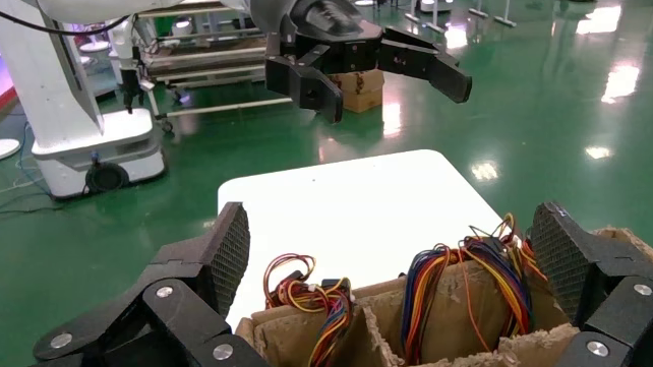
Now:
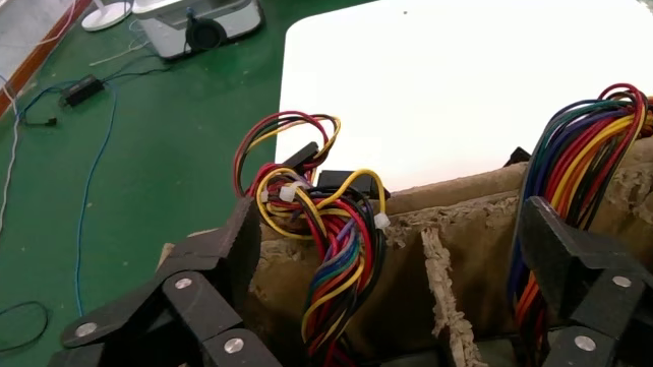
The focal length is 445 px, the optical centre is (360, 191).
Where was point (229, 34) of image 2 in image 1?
[132, 178]
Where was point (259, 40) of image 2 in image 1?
[161, 184]
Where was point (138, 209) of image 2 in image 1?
[10, 356]
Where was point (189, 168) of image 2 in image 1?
[78, 308]
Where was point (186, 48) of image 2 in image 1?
[85, 189]
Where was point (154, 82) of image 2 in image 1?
[40, 221]
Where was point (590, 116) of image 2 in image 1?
[429, 256]
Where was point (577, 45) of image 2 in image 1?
[432, 210]
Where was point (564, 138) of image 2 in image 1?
[419, 265]
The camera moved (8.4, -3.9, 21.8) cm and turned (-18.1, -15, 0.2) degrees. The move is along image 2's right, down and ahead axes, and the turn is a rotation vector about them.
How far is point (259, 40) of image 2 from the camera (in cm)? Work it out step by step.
Same point in image 1: (161, 184)
Lens distortion: small
Corrected for the turn = (161, 184) rotated by (18.1, 15, -0.2) degrees = (282, 44)
Disparity in x = 282 − 259 = 23 px
Pixels from centre = 282 − 360 = -78 px
Depth = (focal length × move right − pixels from centre × move ahead) / disparity = (445 × 8.4 − (-78) × 21.8) / 23 = (3738 − (-1700.4)) / 23 = 5438.4 / 23 = 236.5 cm
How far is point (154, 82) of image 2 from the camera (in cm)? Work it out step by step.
Same point in image 1: (40, 221)
Lens distortion: small
Corrected for the turn = (40, 221) rotated by (18.1, 15, -0.2) degrees = (186, 84)
Disparity in x = 186 − 154 = 32 px
Pixels from centre = 186 − 360 = -174 px
Depth = (focal length × move right − pixels from centre × move ahead) / disparity = (445 × 8.4 − (-174) × 21.8) / 32 = (3738 − (-3793.2)) / 32 = 7531.2 / 32 = 235.3 cm
